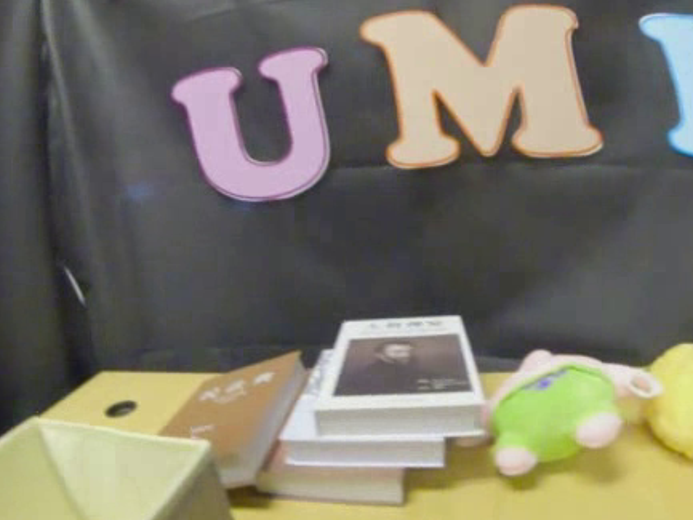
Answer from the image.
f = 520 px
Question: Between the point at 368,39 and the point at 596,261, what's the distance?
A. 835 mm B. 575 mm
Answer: B. 575 mm

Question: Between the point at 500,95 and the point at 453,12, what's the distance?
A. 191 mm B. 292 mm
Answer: A. 191 mm

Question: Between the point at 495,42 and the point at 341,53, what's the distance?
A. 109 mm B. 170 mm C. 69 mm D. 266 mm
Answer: D. 266 mm

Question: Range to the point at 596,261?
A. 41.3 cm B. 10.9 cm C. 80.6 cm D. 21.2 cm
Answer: C. 80.6 cm

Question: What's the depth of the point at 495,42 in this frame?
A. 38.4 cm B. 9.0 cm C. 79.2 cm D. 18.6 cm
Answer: C. 79.2 cm

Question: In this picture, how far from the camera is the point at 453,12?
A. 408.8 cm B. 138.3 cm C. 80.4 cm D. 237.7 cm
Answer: C. 80.4 cm

